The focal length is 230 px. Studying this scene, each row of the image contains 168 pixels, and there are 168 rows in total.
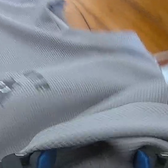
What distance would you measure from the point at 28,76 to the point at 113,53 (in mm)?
113

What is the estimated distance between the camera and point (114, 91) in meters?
0.23

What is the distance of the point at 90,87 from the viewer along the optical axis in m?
0.23

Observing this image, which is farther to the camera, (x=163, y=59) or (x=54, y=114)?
(x=163, y=59)

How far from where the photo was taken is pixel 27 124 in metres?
0.20

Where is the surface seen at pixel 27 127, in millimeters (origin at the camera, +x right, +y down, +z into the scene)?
(-51, 38, 198)

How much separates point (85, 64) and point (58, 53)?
4.7 centimetres

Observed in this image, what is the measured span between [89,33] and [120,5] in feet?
0.70

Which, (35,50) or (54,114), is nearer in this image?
(54,114)

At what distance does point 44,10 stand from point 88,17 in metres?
0.10

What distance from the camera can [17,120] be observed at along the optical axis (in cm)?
20.0

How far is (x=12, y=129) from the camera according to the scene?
0.639ft

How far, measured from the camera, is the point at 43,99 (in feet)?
0.69

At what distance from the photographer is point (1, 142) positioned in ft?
0.61

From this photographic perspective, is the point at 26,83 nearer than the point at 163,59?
Yes

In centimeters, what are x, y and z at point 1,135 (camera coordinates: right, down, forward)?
(-7.4, 4.5, 19.0)

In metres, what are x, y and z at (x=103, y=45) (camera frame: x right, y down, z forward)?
(0.025, -0.049, 0.289)

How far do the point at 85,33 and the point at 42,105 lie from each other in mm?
137

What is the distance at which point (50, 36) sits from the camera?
0.29 meters

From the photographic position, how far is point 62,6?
0.39 m
